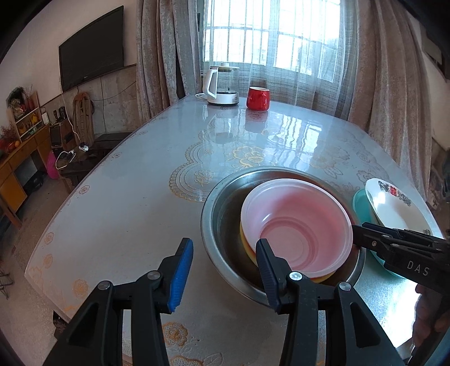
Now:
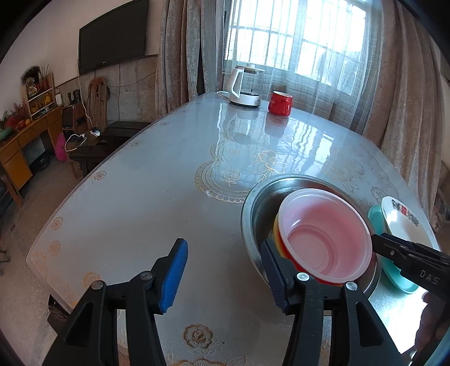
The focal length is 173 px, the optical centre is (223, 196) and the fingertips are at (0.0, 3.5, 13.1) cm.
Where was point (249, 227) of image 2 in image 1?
[209, 225]
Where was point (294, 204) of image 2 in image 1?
[263, 197]
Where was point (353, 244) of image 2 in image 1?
[333, 233]
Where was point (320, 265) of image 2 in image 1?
[299, 257]
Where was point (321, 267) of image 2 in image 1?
[300, 259]
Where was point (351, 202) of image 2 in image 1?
[329, 188]
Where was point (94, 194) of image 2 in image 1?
[79, 208]
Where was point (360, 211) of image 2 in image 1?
[340, 198]
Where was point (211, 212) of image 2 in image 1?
[184, 213]
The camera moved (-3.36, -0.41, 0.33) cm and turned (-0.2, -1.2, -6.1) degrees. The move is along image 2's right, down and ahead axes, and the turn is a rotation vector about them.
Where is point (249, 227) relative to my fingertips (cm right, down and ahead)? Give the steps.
Same point in image 1: (209, 225)
Lens distortion: small
With the camera's turn undone = (209, 225) rotated by (0.2, 1.2, 6.1) degrees = (210, 223)
Shift in x = 210 - 249 = -39 px
Pixels from centre = 210 - 223 = -13 px
Depth = (focal length × move right - pixels from centre × move ahead) / shift = (173 × (-3.36) - (-13) × 0.33) / (-39) = (-581.28 - (-4.29)) / (-39) = -576.99 / (-39) = 14.8 cm
Right of the camera = (x - centre x) × depth / focal length = (249 - 223) × 14.8 / 173 = 2.2 cm
Down from the camera = (y - centre y) × depth / focal length = (227 - 196) × 14.8 / 173 = 2.7 cm
From the fingertips = (right, down, depth) - fingertips = (2.2, 2.7, 14.8) - (0.0, 3.5, 13.1) = (2.2, -0.8, 1.7) cm
Between the fingers? no
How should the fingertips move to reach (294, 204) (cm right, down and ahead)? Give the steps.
Same point in image 1: (263, 197)
Lens distortion: too large to triangulate
Estimated depth ≈ 17.7 cm
Right of the camera ≈ 7.7 cm
Down from the camera ≈ 0.9 cm
From the fingertips = (right, down, depth) - fingertips = (7.7, 0.9, 17.7) - (0.0, 3.5, 13.1) = (7.7, -2.6, 4.6) cm
Between the fingers? no
